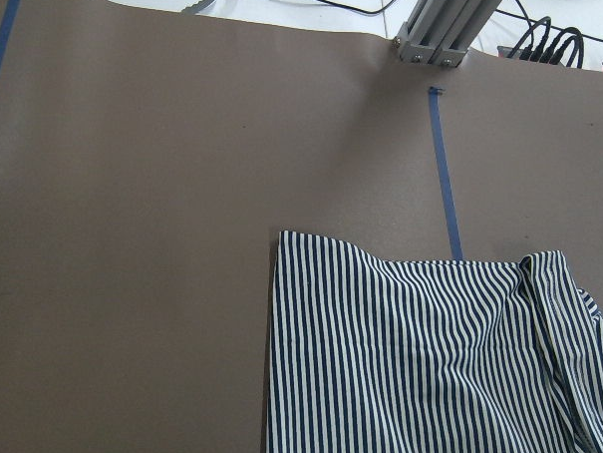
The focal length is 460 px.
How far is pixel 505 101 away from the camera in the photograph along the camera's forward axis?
1.595 ft

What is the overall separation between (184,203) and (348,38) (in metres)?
0.246

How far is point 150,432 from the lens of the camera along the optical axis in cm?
30.4

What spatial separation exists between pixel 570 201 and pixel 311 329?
0.291 metres

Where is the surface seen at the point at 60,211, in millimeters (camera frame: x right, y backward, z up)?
(-183, -349, 12)

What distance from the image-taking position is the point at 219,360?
33.1 cm

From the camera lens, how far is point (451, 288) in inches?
15.26

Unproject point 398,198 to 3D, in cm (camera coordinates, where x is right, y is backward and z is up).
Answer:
(8.6, -41.4, 2.5)

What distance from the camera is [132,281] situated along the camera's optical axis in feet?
1.115

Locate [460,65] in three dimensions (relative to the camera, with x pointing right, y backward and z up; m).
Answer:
(0.168, -0.492, 0.170)

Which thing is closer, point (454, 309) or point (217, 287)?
point (217, 287)

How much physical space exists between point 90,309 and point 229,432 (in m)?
0.130

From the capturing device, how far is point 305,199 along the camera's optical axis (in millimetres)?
396

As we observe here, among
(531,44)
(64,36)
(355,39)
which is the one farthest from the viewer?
(531,44)

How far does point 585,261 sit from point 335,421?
0.913ft

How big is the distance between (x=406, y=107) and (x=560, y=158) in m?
0.167

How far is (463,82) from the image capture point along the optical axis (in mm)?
484

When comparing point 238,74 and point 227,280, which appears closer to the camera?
point 227,280

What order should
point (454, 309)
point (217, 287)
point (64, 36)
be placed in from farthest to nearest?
point (64, 36)
point (454, 309)
point (217, 287)

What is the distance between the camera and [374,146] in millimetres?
430

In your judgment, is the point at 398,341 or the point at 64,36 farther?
the point at 64,36

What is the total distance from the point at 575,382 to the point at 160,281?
33.5 centimetres

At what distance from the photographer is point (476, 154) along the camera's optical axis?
450 mm
